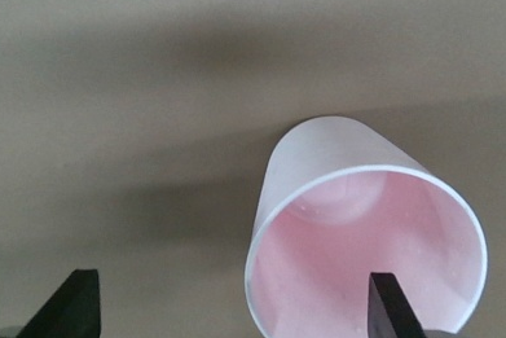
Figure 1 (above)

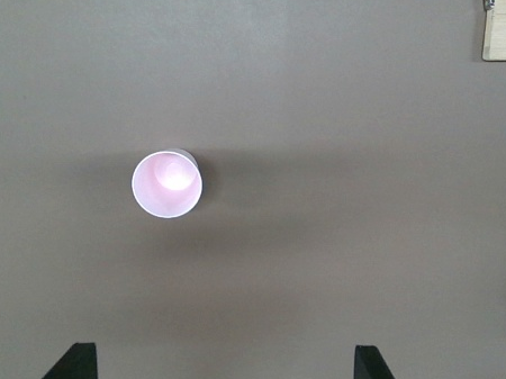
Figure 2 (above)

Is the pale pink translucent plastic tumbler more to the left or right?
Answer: left
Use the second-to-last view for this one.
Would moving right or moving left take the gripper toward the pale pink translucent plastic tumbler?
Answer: right
